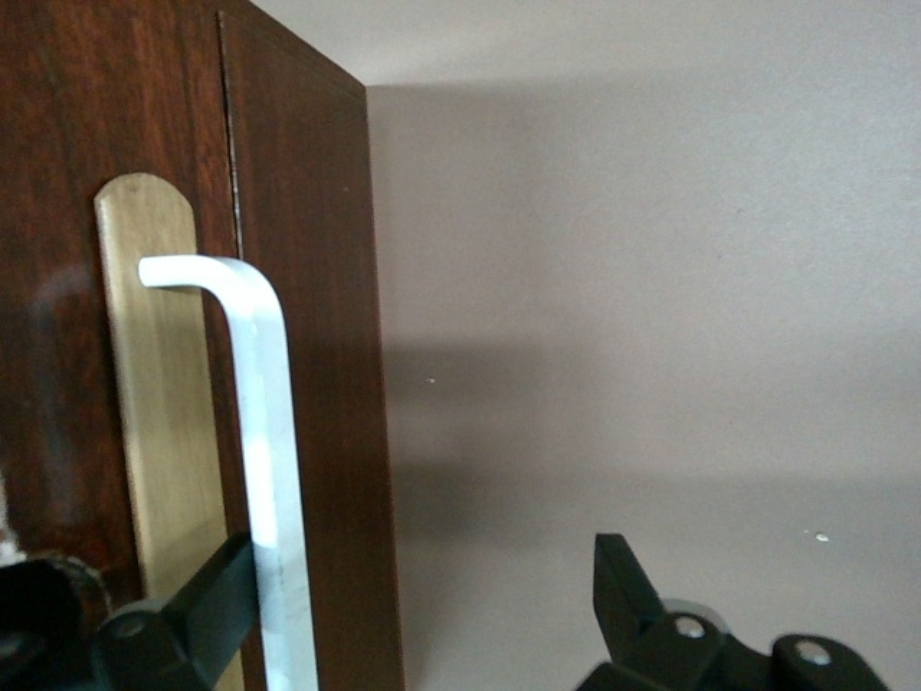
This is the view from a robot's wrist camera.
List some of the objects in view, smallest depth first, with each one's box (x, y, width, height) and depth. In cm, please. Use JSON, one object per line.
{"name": "silver metal handle", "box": [138, 255, 180, 436], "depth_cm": 13.0}
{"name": "dark wooden cabinet", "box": [0, 0, 403, 691], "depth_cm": 19.7}

